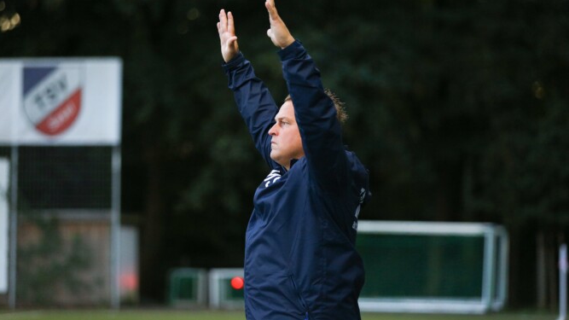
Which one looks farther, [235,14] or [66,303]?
[235,14]

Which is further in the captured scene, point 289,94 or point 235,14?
point 235,14

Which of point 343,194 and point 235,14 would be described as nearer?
point 343,194

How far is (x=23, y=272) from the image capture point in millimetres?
17703

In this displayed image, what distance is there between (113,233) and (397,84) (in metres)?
6.39

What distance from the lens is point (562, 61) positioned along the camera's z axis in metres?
21.3

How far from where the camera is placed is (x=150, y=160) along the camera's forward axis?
23439 mm

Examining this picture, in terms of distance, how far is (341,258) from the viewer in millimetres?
3806

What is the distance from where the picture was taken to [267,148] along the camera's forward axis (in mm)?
4410

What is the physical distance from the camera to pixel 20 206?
59.1 ft

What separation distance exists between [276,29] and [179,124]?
1768 cm

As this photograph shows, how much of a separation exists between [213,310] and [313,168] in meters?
14.7

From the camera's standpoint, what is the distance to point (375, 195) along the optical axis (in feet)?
81.5

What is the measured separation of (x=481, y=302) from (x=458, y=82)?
507cm

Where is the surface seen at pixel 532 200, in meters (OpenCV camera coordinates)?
(4.91, 0.81, 20.79)

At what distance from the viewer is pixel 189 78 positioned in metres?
21.4

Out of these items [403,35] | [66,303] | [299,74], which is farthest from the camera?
[403,35]

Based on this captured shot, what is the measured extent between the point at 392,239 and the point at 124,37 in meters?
7.07

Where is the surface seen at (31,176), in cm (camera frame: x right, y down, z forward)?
(-441, 28, 1828)

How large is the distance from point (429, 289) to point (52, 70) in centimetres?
771

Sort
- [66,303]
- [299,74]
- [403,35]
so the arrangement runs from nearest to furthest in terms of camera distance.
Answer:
[299,74]
[66,303]
[403,35]

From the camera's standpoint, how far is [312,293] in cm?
374

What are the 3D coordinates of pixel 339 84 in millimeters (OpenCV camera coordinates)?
(1041, -1409, 19719)
